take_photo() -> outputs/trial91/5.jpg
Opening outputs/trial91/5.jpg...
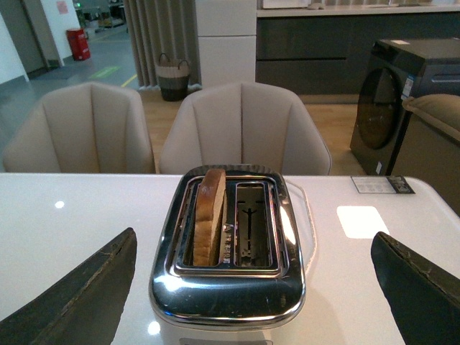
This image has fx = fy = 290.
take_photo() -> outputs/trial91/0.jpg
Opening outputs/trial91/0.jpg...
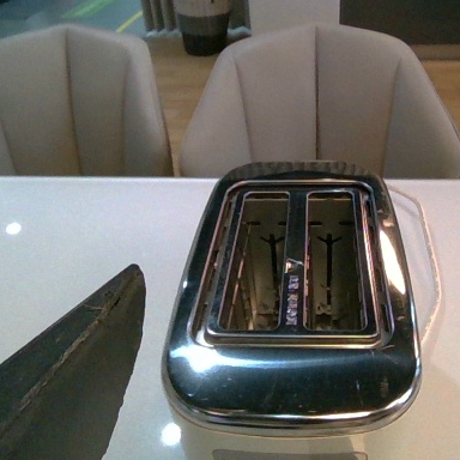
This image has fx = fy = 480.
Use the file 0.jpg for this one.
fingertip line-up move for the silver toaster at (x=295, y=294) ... 1 centimetre left, then 15 centimetres down
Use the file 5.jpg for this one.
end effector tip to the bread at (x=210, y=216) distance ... 20 centimetres
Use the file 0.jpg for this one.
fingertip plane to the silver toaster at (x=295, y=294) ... 15 centimetres
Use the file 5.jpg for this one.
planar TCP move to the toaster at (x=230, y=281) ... 1 centimetre left, then 15 centimetres down
